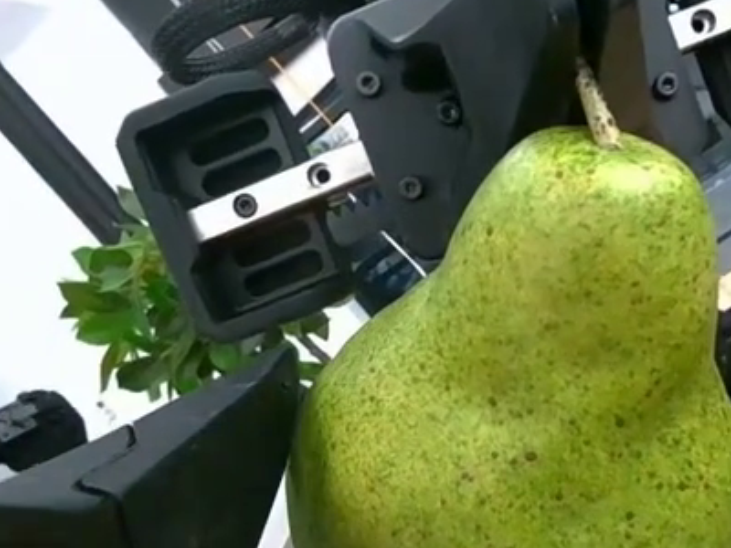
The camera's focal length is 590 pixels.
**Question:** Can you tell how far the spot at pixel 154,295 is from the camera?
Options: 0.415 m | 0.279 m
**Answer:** 0.415 m

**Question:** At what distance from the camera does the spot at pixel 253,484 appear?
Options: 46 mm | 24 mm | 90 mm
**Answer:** 90 mm

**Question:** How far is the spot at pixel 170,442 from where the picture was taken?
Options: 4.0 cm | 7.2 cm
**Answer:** 7.2 cm

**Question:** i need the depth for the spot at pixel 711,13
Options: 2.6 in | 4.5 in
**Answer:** 4.5 in

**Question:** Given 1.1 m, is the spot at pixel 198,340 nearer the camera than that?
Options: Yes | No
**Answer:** Yes

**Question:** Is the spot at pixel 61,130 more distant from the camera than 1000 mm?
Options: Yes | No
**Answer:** No

